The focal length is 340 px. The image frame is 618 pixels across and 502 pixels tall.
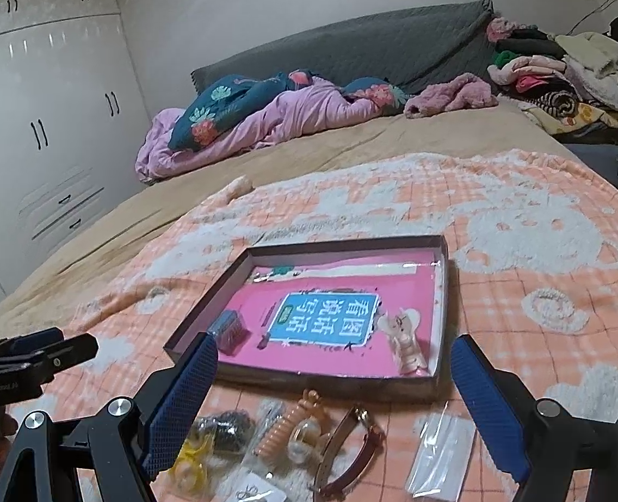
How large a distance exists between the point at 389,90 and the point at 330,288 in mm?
1348

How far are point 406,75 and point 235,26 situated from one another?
4.452ft

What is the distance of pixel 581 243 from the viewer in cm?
33.8

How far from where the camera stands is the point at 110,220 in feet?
4.24

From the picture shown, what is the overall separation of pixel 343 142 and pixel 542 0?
1751 mm

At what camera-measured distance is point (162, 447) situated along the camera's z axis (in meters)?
0.07

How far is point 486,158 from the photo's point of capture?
690 millimetres

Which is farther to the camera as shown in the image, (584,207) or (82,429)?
(584,207)

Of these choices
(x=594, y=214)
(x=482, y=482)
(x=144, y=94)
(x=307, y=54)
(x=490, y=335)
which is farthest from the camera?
(x=144, y=94)

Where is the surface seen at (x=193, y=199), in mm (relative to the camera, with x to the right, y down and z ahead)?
(-406, -179, 1112)

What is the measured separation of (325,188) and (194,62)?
2.30 metres

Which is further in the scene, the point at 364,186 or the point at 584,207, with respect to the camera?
the point at 364,186

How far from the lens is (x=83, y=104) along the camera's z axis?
2.04 m

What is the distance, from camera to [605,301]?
249 millimetres

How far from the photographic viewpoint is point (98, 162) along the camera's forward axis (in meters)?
2.24

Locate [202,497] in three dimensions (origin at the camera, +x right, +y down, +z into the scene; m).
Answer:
(-0.099, 0.217, 0.225)

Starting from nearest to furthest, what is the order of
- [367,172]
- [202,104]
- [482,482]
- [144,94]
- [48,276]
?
[482,482] < [367,172] < [48,276] < [202,104] < [144,94]

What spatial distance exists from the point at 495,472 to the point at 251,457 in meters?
0.20

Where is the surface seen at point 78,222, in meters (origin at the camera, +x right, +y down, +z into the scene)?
(-1.754, -0.214, 2.078)

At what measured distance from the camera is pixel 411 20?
5.371 ft

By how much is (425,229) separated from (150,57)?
3017 mm

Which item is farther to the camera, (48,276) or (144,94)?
(144,94)

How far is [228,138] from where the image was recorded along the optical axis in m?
1.59
